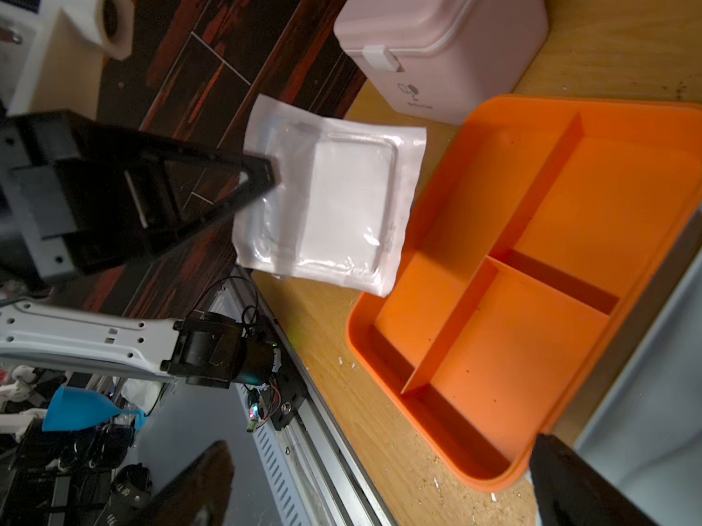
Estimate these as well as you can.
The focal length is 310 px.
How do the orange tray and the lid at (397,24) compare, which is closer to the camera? the orange tray
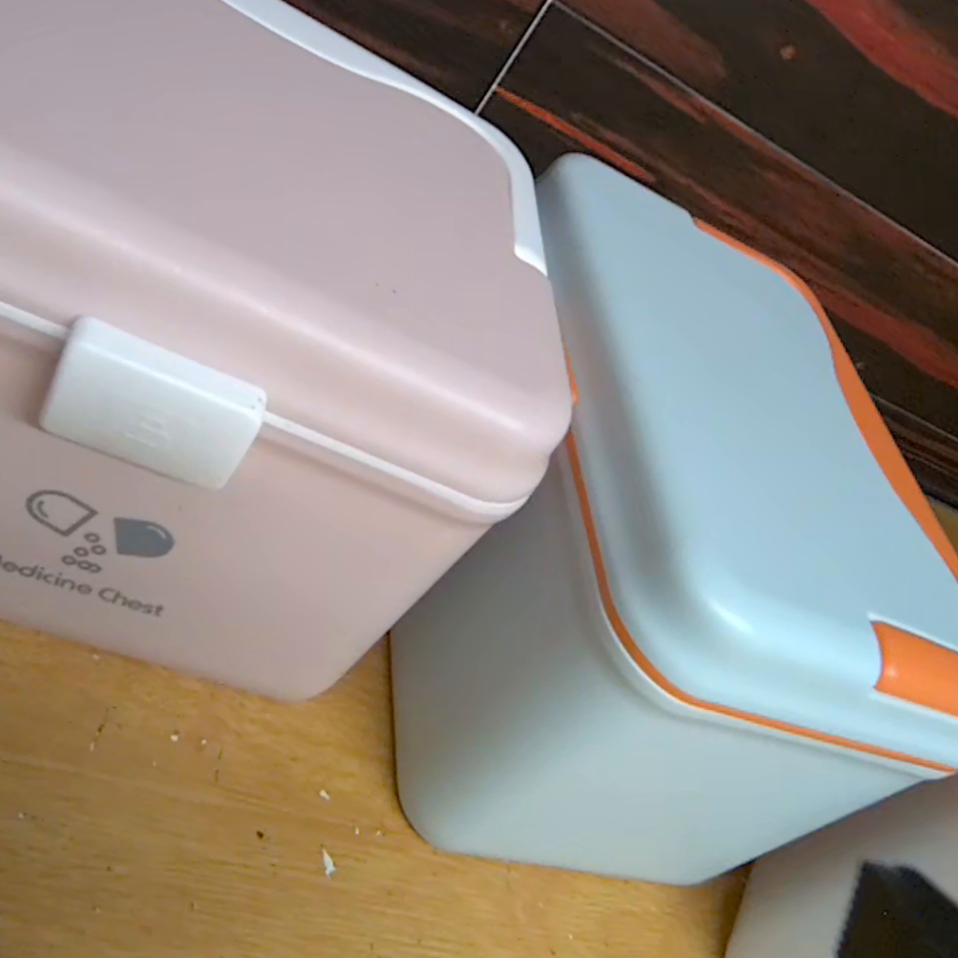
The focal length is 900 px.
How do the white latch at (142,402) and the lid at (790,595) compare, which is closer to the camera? the white latch
